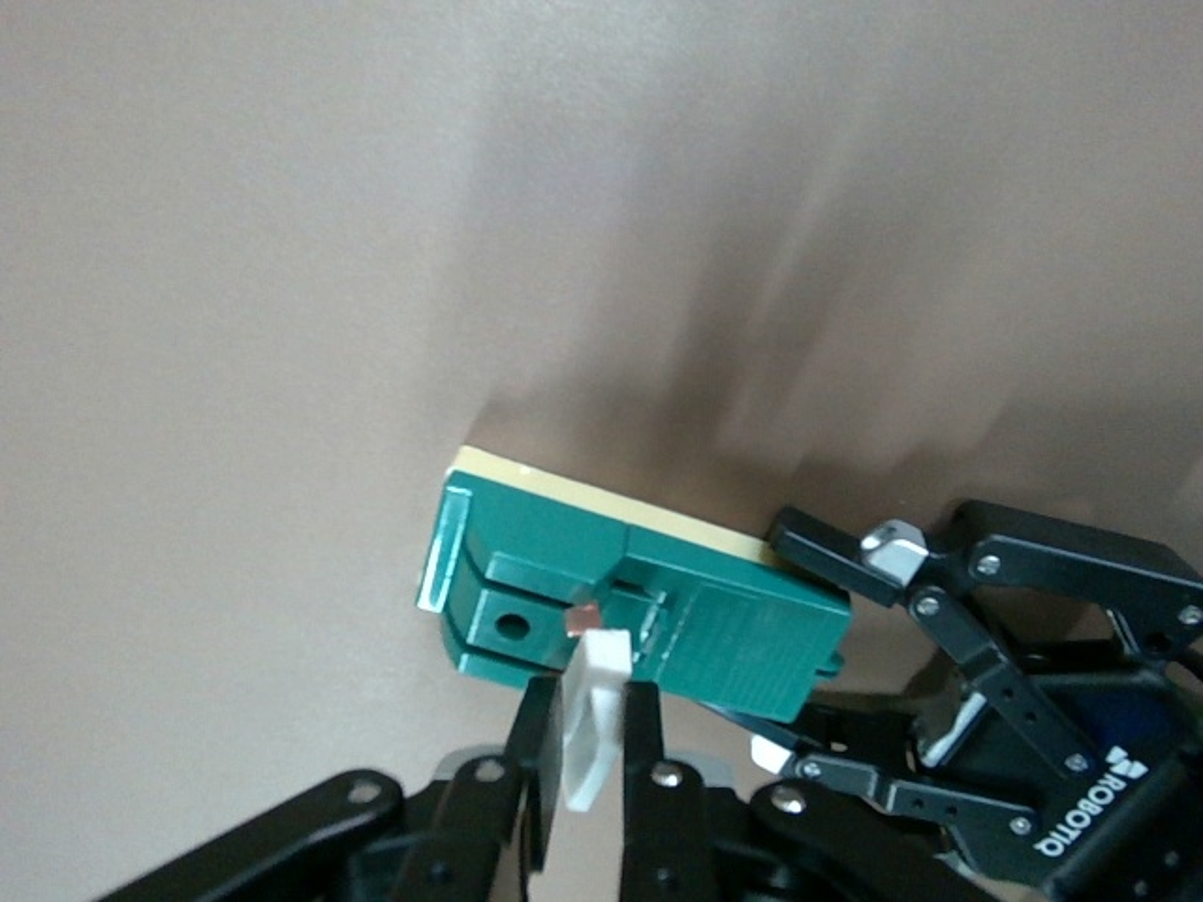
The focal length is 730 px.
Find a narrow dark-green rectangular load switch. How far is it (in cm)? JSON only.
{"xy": [737, 634], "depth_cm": 19.6}
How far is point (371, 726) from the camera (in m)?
0.256
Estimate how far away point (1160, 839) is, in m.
0.190
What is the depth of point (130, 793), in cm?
27.4
